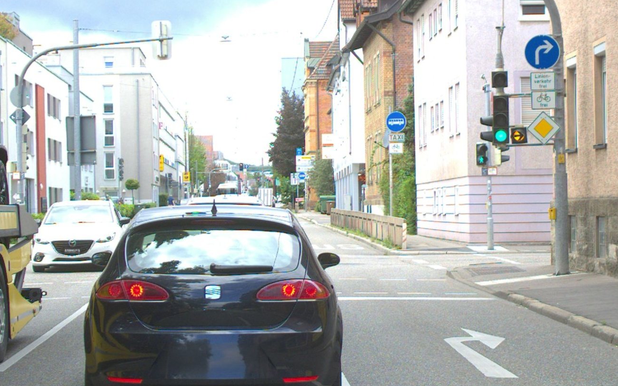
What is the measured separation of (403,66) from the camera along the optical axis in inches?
2661

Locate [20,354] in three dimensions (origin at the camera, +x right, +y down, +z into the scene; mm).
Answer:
(-2772, 1538, 15603)

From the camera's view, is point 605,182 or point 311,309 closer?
point 311,309

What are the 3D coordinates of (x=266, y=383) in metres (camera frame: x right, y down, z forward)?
(-0.26, 1.17, 10.02)

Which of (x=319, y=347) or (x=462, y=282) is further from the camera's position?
(x=462, y=282)

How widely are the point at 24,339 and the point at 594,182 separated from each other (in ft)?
48.2

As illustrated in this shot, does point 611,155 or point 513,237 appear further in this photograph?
point 513,237

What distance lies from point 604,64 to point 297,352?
18.1 m

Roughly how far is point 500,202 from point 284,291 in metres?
33.0

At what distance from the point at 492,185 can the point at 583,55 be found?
45.4ft

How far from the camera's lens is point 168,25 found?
43851mm

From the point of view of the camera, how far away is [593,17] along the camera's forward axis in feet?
91.8

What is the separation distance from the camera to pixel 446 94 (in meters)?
50.7

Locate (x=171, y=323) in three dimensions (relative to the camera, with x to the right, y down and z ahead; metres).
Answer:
(-0.85, 0.80, 10.07)

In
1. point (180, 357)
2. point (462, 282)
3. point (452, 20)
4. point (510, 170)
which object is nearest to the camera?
point (180, 357)

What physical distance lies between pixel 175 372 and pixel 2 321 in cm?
493

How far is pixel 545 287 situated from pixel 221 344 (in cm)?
1623

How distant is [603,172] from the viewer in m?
27.4

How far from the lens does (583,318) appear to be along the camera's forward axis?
1902cm

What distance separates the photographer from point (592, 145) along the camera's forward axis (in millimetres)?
28223

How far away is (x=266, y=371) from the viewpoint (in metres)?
9.83

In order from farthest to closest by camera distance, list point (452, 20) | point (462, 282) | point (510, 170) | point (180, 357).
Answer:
point (452, 20), point (510, 170), point (462, 282), point (180, 357)

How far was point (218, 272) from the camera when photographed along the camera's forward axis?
33.8 ft
